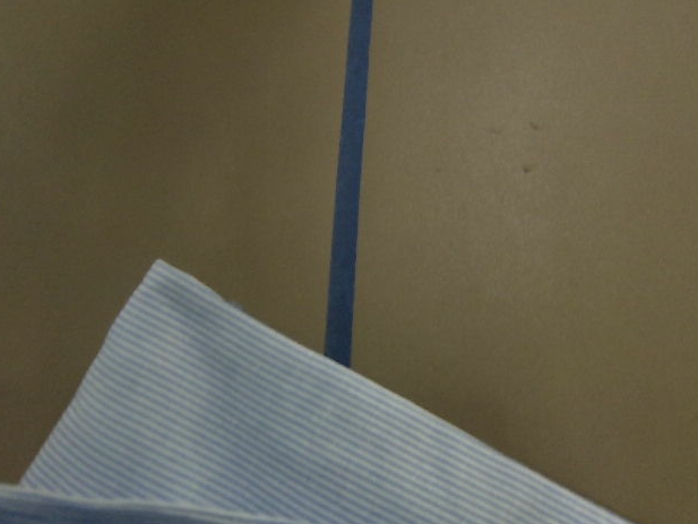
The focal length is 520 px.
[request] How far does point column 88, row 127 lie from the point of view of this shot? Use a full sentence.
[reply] In this image, the depth of point column 88, row 127 is roughly 22.5 centimetres.
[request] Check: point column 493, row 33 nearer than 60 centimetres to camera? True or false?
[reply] True
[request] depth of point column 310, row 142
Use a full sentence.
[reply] The distance between the lens and point column 310, row 142 is 22.3 centimetres.
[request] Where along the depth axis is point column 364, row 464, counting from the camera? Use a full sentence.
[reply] The distance from the camera to point column 364, row 464 is 17.9 centimetres.
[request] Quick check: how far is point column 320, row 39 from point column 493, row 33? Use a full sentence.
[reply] Taking depth into account, point column 320, row 39 and point column 493, row 33 are 8.0 centimetres apart.
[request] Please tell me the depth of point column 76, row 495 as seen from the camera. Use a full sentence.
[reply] Looking through the camera, point column 76, row 495 is about 17.6 centimetres away.
